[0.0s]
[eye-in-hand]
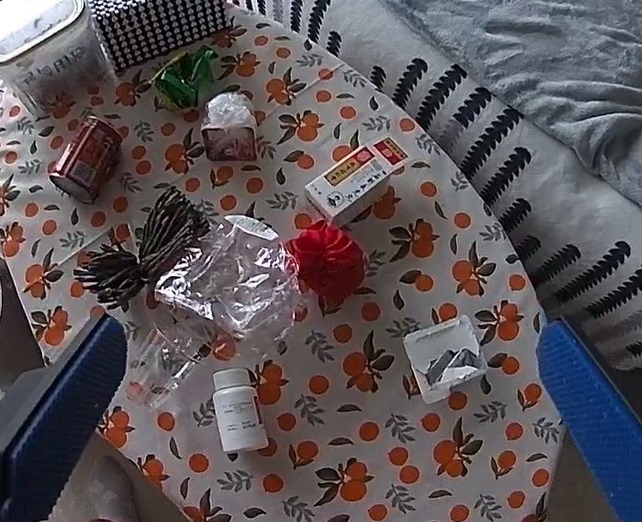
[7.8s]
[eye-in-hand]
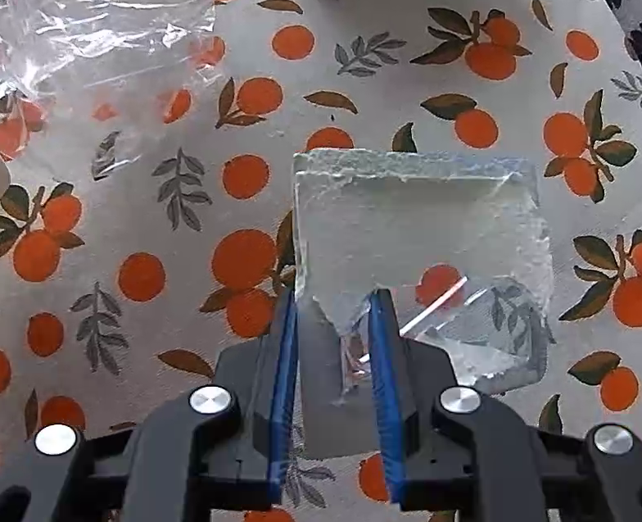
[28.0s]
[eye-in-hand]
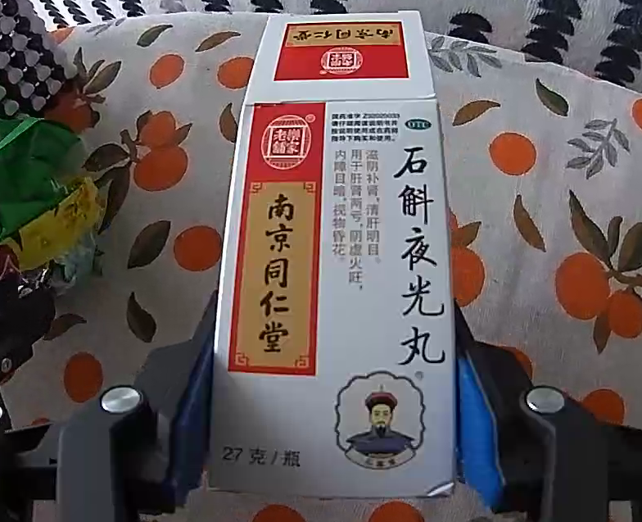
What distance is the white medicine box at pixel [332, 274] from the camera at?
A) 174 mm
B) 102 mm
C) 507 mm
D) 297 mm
B)
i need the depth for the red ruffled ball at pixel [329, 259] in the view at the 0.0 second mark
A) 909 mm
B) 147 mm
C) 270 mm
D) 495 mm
D)
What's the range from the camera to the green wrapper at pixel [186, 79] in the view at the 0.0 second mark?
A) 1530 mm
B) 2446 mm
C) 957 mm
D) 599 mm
D)
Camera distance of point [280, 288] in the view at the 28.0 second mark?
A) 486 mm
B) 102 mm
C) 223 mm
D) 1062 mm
B)
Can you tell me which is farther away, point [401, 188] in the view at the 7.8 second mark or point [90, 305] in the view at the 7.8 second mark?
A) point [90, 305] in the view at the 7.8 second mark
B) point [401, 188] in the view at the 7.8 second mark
A)
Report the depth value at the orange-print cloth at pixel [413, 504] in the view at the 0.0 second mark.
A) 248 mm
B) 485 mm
B)
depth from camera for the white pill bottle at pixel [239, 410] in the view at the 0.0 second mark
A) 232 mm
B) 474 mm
B)
